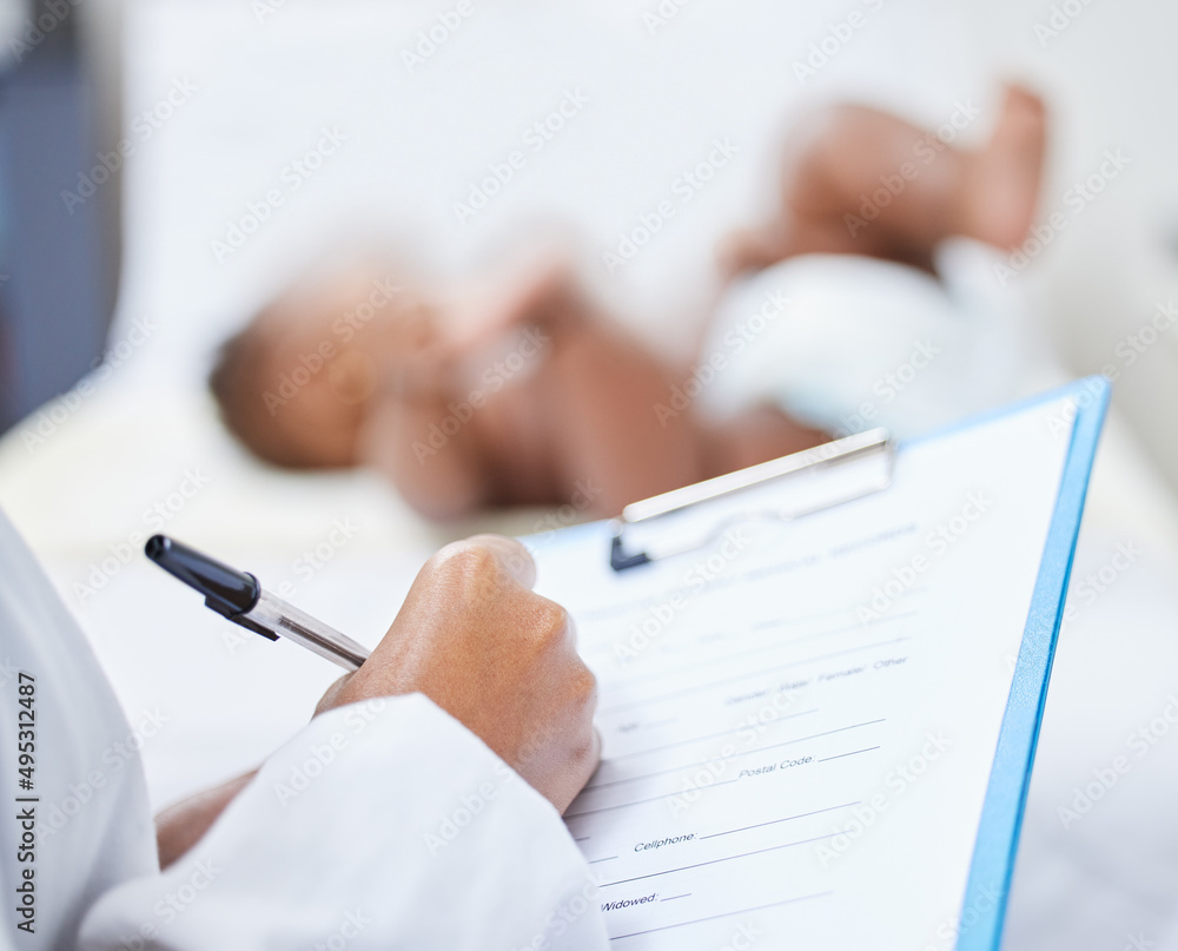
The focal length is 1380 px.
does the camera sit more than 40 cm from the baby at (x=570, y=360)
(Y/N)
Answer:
Y.
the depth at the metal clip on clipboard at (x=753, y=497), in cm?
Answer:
49 cm.
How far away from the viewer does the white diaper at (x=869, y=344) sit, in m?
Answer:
0.69 m.
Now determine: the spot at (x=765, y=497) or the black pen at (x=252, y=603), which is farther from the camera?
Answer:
The spot at (x=765, y=497).
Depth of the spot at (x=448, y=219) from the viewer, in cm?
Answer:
93 cm.
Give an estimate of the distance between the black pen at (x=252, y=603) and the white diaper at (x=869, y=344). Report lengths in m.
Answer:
0.39 m.
